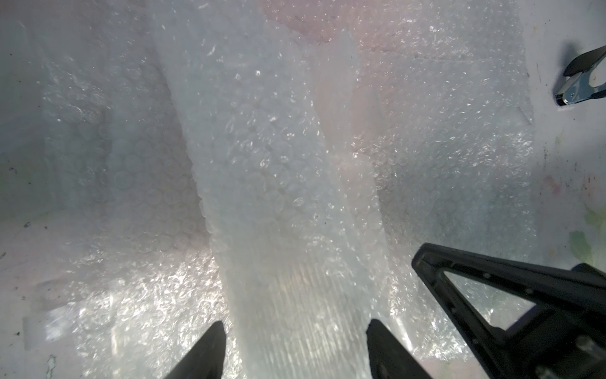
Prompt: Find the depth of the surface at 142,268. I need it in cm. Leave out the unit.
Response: 14.9

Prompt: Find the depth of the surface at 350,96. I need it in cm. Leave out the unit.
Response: 17.7

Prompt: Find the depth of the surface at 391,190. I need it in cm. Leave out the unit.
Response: 18.8

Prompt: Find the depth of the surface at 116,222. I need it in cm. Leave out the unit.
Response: 14.5

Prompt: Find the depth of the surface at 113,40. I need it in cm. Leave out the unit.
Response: 14.2

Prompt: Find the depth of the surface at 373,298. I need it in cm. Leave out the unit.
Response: 18.5

